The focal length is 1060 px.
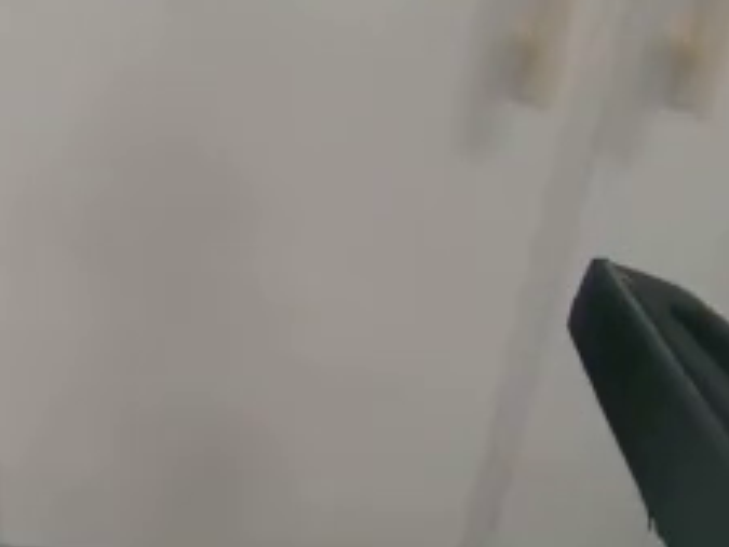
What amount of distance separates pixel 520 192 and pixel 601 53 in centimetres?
10.0

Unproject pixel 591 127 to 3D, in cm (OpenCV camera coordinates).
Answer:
(13.0, -8.7, 69.4)

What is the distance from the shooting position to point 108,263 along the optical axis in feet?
2.401

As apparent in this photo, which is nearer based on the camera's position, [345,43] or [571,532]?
[345,43]

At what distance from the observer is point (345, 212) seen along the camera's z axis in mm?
719

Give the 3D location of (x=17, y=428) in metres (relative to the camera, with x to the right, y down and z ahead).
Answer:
(-0.280, 0.126, 0.818)

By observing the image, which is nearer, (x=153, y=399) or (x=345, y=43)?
(x=345, y=43)

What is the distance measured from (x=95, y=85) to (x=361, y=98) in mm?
164

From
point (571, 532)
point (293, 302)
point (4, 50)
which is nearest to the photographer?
point (4, 50)

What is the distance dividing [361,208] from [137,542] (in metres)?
0.387

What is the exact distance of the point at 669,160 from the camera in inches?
28.12

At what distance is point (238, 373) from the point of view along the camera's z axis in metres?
0.797

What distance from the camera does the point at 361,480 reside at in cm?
86.8

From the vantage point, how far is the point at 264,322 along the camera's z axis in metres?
0.770

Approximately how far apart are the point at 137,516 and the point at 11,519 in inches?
4.52

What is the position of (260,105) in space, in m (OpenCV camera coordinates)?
(-0.067, -0.105, 0.669)

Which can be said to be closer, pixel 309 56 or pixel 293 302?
pixel 309 56

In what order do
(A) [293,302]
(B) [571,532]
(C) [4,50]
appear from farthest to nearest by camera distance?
(B) [571,532] > (A) [293,302] > (C) [4,50]

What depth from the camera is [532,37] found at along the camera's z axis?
2.155 ft

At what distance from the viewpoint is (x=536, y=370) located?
812 mm

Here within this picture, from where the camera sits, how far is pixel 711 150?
71.2 cm

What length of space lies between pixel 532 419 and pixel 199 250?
0.291 meters

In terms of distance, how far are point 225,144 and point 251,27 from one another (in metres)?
0.080
